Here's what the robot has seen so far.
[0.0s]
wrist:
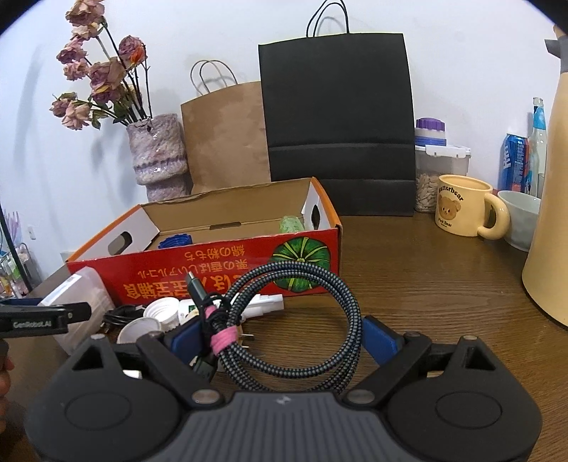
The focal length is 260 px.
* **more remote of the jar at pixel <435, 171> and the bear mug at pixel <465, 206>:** jar
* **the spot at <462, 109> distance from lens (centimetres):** 39.6
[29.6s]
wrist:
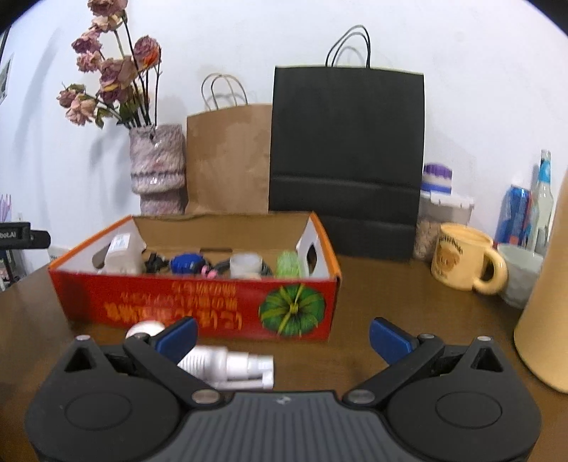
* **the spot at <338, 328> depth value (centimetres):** 26.7
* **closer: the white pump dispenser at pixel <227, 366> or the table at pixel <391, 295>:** white pump dispenser
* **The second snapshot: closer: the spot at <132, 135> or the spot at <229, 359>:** spot at <229, 359>
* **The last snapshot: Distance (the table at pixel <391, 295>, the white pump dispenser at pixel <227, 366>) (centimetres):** 23.3
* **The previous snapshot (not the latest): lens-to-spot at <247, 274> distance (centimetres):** 14.9
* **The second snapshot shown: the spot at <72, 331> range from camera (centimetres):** 22.3
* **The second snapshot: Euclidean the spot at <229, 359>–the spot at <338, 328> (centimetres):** 12.6
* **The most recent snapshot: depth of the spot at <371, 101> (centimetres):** 35.0
